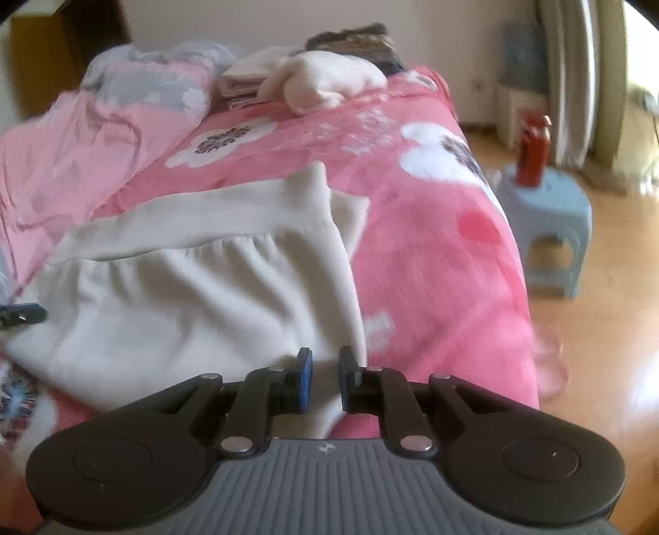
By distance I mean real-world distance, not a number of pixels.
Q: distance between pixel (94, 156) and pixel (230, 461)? 735 millimeters
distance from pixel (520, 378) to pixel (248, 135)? 587 millimeters
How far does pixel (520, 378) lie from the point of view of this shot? 150 millimeters
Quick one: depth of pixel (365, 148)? 358 millimeters
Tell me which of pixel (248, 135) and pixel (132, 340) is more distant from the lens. pixel (248, 135)
